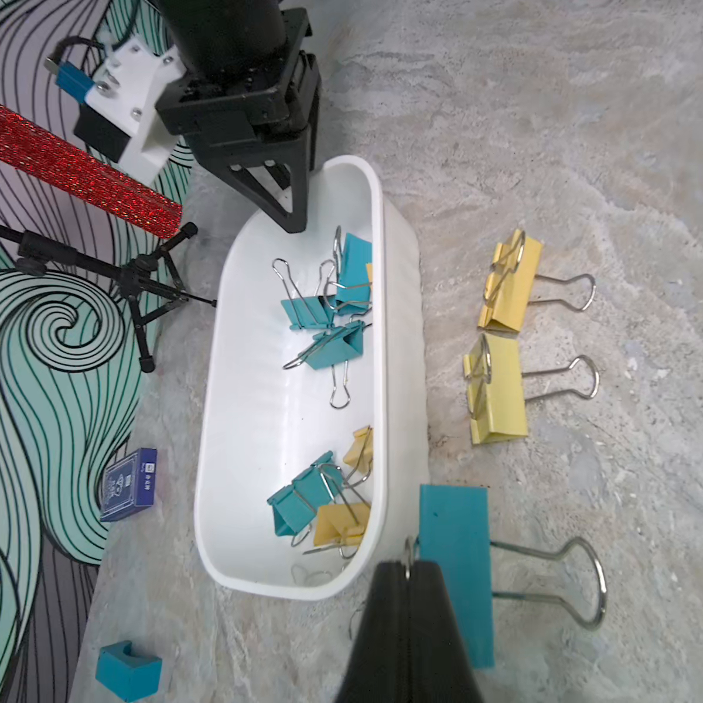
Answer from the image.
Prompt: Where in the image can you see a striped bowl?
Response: Not in view.

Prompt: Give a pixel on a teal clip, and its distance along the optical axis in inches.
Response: x=456, y=572, 4.7 inches

